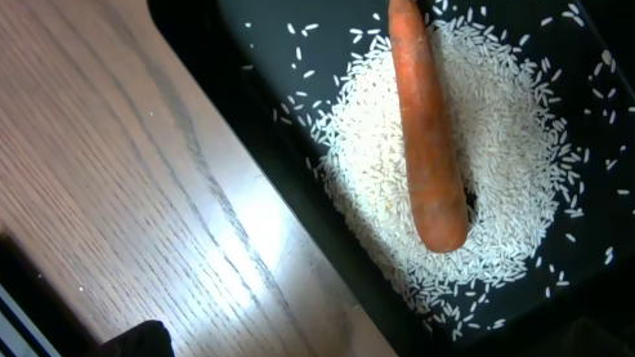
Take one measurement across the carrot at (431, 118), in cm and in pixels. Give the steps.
True size ≈ 2.4 cm
Opposite edges: (401, 122), (449, 116)
Size in pixels = sqrt((449 - 401)^2 + (122 - 116)^2) = 48 px
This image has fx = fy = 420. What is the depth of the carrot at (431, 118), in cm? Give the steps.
Distance from the camera = focal length * true size / size in pixels = 420 * 2.4 / 48 = 21.0 cm
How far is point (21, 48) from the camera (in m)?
0.243
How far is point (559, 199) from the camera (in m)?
0.230
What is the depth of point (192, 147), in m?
0.246
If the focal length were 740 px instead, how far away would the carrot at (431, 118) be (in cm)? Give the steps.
Distance from the camera = focal length * true size / size in pixels = 740 * 2.4 / 48 = 37.0 cm
